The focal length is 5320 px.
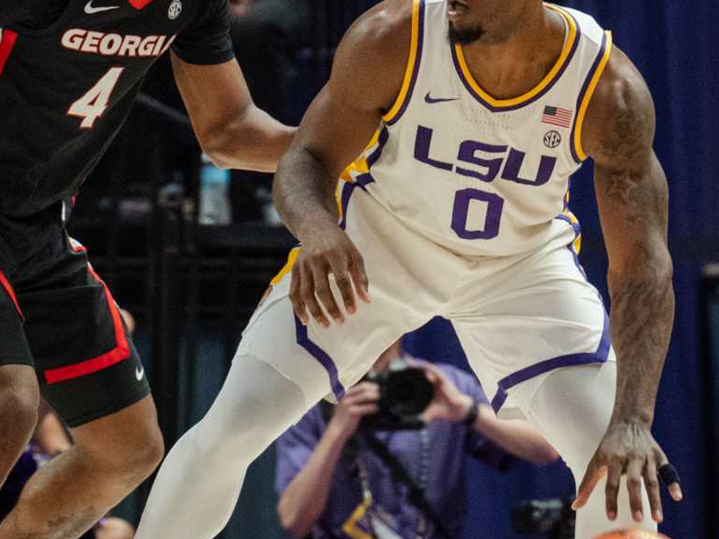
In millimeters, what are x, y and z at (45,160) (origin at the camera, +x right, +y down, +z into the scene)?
(-664, -230, 11245)

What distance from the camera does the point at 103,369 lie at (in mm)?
11361

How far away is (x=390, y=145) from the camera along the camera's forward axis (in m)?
10.9

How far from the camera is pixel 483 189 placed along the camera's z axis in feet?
35.5

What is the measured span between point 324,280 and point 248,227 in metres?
6.90

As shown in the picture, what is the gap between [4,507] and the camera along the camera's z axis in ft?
52.1

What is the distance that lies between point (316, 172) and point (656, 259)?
2.38 feet

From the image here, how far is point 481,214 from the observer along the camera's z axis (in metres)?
10.8

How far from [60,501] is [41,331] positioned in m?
0.36

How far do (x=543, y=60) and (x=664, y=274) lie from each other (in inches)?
20.0

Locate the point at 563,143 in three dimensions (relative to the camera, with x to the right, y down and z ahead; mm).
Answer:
(414, -256, 10776)

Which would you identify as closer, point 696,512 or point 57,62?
point 57,62

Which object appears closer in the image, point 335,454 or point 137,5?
point 137,5

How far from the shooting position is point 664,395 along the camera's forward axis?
59.2 feet

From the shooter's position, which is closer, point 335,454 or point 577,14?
point 577,14

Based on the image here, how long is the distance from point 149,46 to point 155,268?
619 centimetres

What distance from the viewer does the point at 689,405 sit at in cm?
1853

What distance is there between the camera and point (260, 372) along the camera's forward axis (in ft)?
35.5

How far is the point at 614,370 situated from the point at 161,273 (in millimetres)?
6508

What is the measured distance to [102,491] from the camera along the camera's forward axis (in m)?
11.4

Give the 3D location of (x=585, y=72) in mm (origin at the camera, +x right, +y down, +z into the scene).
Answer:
(453, -396, 10674)
